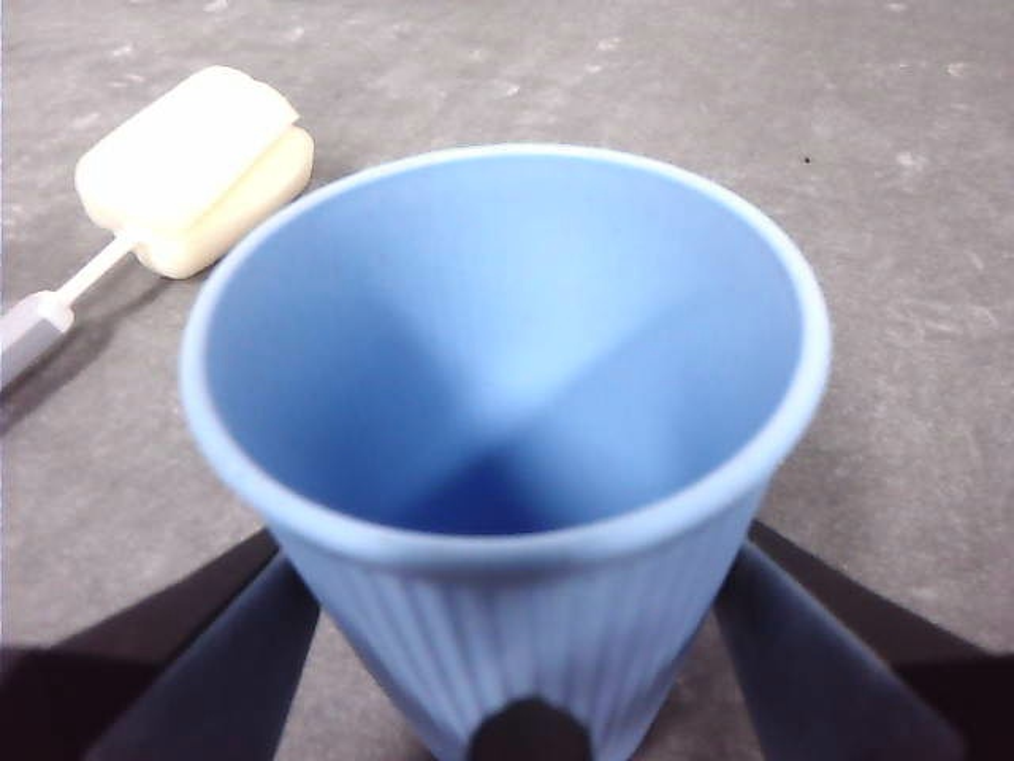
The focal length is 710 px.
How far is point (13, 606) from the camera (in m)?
0.19
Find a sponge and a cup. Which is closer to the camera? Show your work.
Sponge: pixel (198, 167), depth ≈ 25.1 cm
Cup: pixel (507, 365), depth ≈ 13.1 cm
Compare the depths: 13.1 < 25.1
Answer: cup
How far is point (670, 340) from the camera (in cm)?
11.2
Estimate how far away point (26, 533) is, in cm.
20.1
